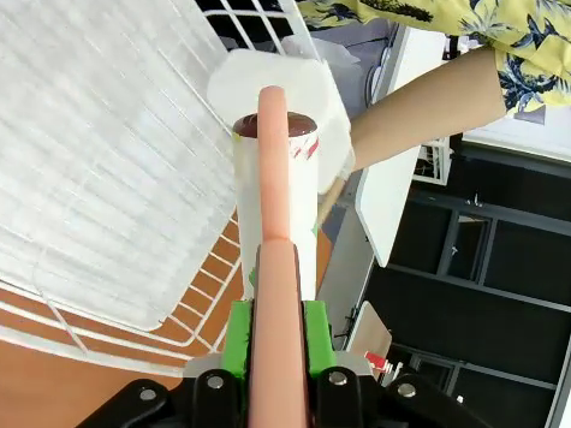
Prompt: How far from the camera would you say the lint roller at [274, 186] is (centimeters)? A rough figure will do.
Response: 16

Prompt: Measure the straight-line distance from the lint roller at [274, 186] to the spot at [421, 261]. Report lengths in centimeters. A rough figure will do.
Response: 524

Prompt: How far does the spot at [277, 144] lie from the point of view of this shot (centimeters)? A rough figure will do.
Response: 16

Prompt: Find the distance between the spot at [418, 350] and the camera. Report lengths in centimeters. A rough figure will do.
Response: 476

